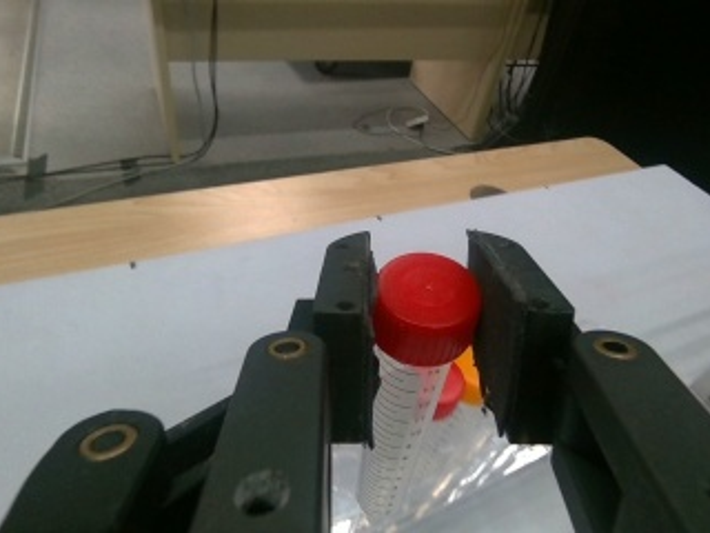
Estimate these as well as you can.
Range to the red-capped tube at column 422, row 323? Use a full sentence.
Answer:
Along the camera's viewing axis, the red-capped tube at column 422, row 323 is 0.094 m out.
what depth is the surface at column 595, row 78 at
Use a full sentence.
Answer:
The surface at column 595, row 78 has a depth from the camera of 1.231 m.
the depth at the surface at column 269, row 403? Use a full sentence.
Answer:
The surface at column 269, row 403 appears at a camera distance of 0.061 m.
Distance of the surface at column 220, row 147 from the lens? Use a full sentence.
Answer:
The z-distance from the camera to the surface at column 220, row 147 is 1.718 m.
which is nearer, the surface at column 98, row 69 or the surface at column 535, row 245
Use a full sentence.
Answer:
The nearer to the camera, of the surface at column 98, row 69 and the surface at column 535, row 245, is the surface at column 535, row 245.
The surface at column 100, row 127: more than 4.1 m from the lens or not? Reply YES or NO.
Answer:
NO
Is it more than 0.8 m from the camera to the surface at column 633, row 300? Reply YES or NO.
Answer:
NO
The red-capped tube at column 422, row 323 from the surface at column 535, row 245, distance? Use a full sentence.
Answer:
The surface at column 535, row 245 lies at a distance from the red-capped tube at column 422, row 323 of about 0.366 m.
